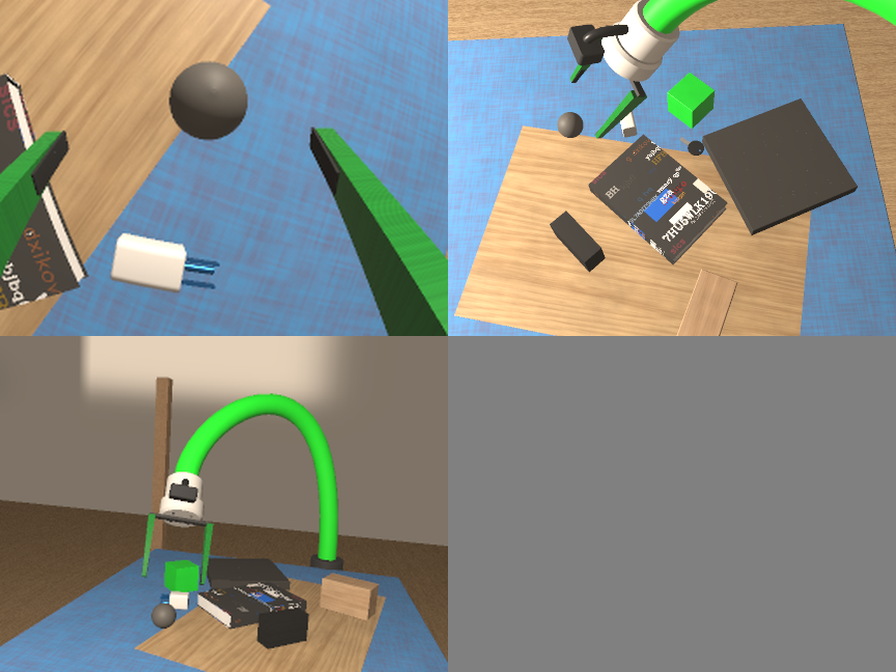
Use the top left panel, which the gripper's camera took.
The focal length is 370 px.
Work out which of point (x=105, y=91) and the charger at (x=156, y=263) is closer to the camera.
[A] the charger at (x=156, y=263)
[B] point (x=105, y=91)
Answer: A
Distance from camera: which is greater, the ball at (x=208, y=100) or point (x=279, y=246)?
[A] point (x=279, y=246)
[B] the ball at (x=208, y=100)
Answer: A
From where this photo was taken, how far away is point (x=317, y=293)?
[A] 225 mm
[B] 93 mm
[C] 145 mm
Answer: A
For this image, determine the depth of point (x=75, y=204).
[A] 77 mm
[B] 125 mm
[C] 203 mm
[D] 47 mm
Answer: C
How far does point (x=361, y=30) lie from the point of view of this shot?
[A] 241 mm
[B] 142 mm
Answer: A
